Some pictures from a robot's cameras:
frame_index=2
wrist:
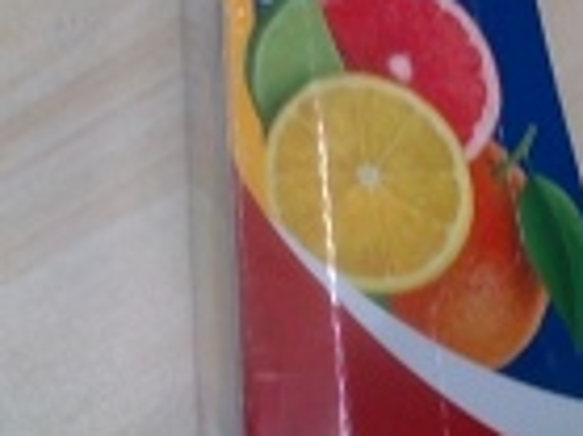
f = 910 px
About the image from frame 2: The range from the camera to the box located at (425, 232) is 11.8 cm.
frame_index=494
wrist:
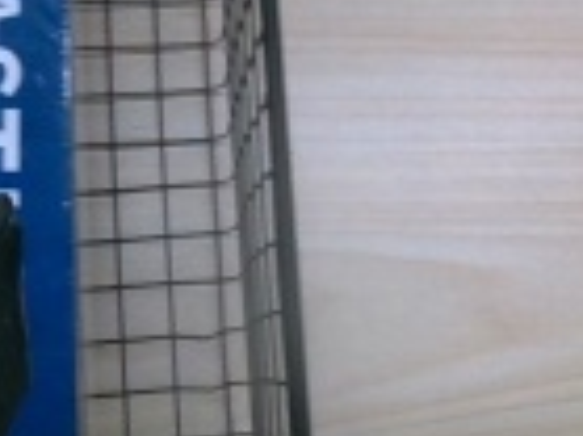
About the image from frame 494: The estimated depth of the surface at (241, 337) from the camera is 24.0 cm.
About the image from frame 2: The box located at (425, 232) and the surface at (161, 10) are 10.0 cm apart.
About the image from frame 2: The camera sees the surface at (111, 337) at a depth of 16.5 cm.
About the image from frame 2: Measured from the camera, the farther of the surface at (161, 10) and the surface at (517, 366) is the surface at (161, 10).
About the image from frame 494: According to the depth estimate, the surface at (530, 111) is 26.3 cm from the camera.
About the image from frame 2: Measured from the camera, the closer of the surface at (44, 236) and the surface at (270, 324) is the surface at (270, 324).
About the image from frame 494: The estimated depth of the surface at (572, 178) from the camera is 26.2 cm.
